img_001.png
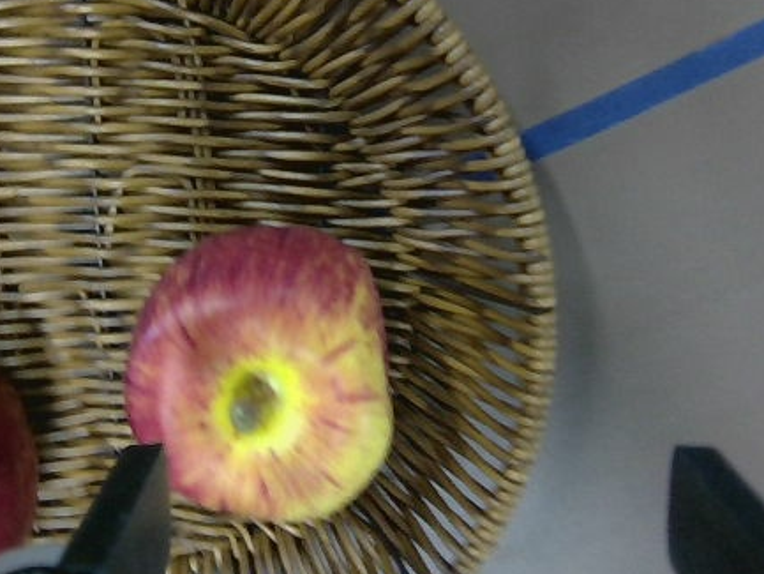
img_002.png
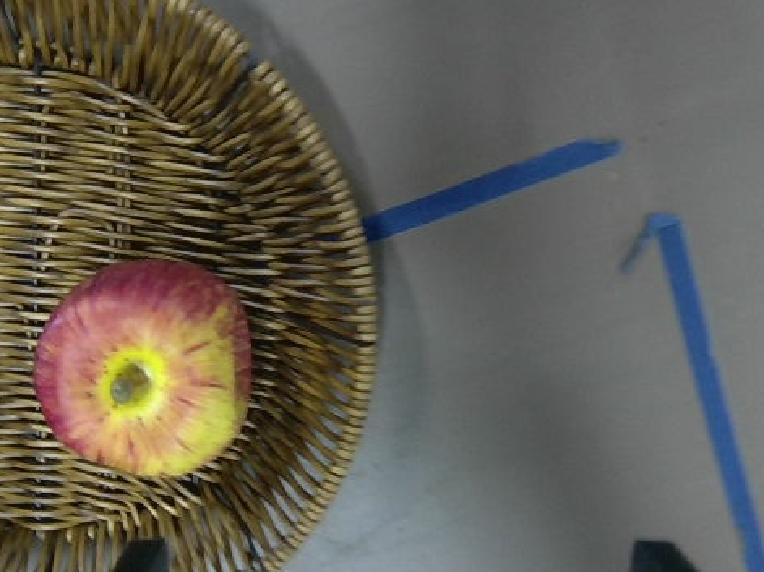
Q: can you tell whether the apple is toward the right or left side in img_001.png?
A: Left.
